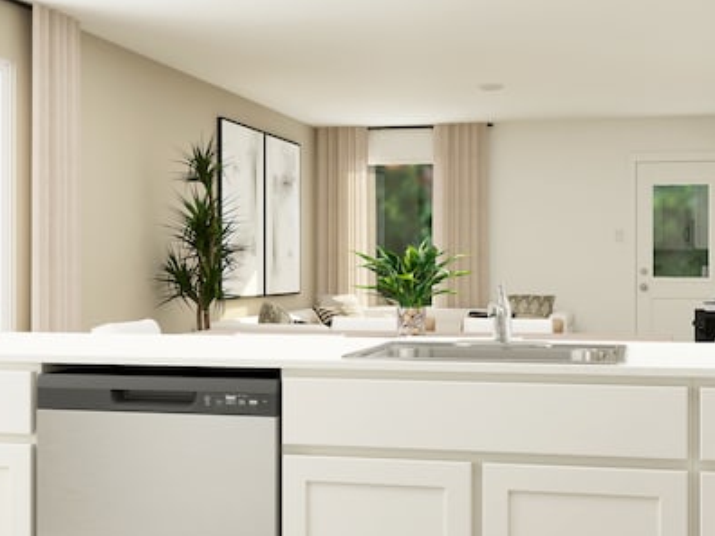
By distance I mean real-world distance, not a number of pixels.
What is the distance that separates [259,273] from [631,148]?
3.85 m

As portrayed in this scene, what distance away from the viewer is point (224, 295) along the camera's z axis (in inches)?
307

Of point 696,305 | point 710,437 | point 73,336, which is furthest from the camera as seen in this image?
point 696,305

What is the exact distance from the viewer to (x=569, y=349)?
2.85 metres

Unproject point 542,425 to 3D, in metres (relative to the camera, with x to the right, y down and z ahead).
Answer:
(0.42, 0.36, 2.32)

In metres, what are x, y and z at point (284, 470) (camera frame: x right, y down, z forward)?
(-0.18, 0.49, 2.45)

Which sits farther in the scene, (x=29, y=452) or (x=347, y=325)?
(x=347, y=325)

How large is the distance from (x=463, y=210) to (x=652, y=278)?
1.94 meters

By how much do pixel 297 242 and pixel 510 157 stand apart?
90.2 inches

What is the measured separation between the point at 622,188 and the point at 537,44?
389 cm

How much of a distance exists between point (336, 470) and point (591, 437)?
0.60 m

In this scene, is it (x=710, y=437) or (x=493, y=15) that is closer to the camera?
(x=710, y=437)

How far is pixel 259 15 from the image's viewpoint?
5559 millimetres

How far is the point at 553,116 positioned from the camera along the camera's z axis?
9630 millimetres

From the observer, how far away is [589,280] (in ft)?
32.5

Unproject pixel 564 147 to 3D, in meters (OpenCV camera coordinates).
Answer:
(2.03, -1.19, 10.00)

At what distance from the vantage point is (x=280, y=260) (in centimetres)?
935

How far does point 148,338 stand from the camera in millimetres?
3002

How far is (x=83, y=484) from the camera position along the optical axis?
2552 millimetres

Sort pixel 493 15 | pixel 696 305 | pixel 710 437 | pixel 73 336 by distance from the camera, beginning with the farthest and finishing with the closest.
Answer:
pixel 696 305
pixel 493 15
pixel 73 336
pixel 710 437

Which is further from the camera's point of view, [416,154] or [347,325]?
[416,154]

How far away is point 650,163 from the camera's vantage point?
9.81 meters

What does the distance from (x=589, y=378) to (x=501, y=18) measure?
3717 millimetres
